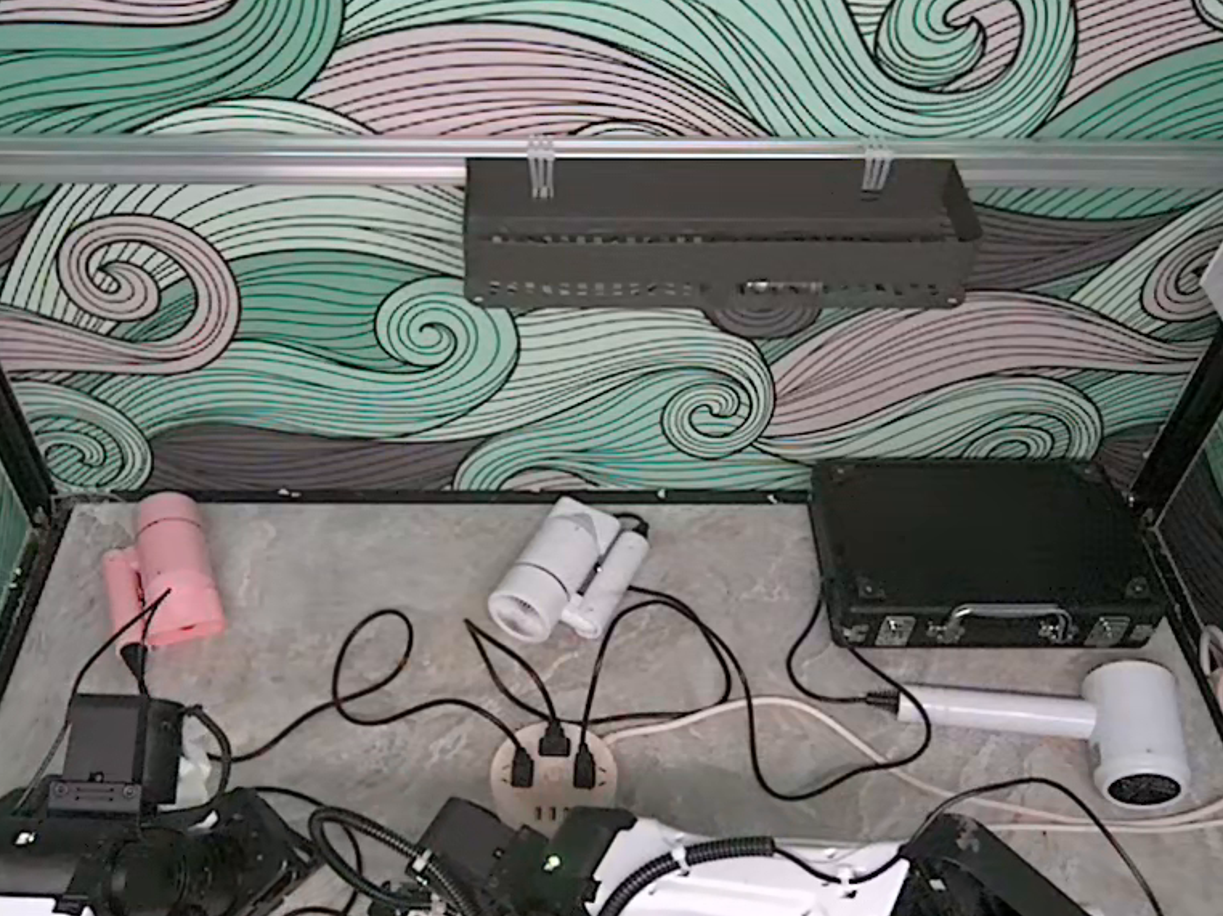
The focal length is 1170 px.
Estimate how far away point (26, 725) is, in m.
1.056
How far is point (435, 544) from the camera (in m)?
1.203
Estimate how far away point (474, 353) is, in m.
1.149
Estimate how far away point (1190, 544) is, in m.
1.211
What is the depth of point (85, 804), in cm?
62.2
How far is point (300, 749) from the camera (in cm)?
103.9
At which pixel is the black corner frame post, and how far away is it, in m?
(1186, 448), 1.192 m
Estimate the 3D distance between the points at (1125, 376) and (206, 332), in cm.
91.1
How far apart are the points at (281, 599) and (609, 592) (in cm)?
32.5
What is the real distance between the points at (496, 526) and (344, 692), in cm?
25.2
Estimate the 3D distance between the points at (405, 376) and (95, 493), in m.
0.377
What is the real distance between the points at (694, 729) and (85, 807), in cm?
56.9
